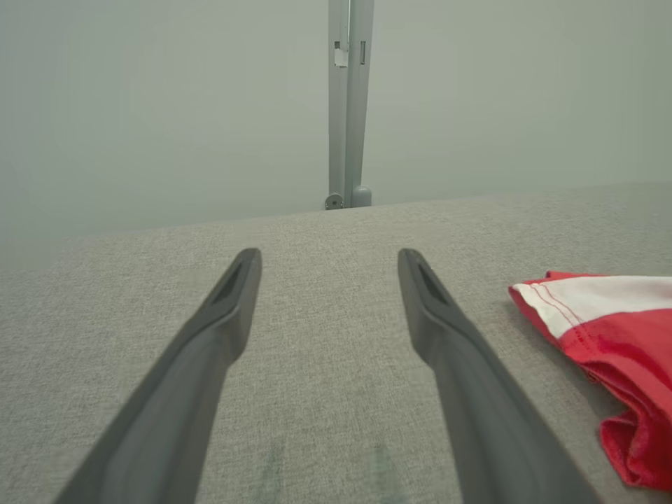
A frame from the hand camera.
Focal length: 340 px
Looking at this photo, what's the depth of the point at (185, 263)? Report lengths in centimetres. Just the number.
27.6
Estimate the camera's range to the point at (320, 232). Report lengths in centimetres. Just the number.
32.3
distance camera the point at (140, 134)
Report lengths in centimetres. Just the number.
53.0
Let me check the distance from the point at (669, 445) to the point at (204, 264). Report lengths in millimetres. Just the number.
284
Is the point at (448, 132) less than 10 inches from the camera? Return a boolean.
false
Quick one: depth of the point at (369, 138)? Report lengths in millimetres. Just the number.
640
